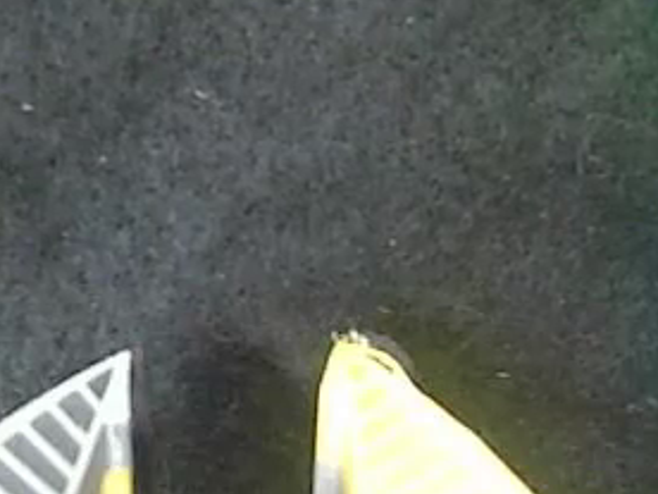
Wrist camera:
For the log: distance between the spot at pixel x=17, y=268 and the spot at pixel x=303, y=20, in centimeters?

4.5 centimeters

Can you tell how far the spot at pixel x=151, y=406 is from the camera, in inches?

5.2 inches

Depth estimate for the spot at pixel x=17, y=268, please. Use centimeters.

12.8 centimeters

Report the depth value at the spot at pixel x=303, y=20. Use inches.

5.0 inches

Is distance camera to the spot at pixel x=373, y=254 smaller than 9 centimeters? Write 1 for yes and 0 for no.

0

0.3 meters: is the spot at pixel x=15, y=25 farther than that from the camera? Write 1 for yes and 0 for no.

0

